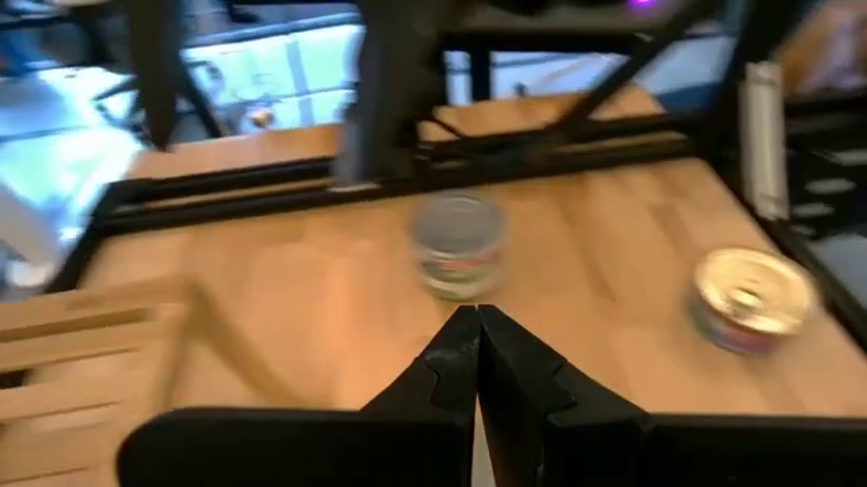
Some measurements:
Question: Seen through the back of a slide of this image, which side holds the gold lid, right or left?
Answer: left

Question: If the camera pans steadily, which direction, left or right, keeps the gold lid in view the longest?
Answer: right

